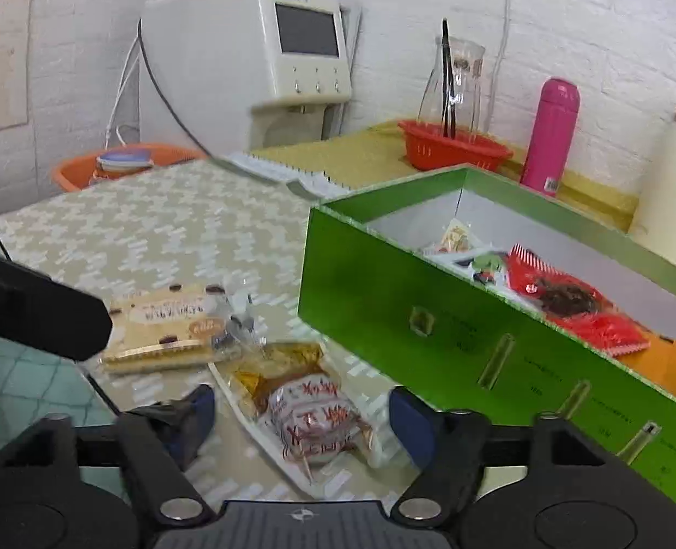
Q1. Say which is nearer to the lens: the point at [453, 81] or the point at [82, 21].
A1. The nearer one is the point at [453, 81].

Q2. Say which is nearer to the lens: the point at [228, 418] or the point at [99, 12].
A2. The nearer one is the point at [228, 418].

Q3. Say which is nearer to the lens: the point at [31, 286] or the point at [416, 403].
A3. The nearer one is the point at [31, 286].

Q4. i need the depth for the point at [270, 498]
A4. About 133 millimetres.

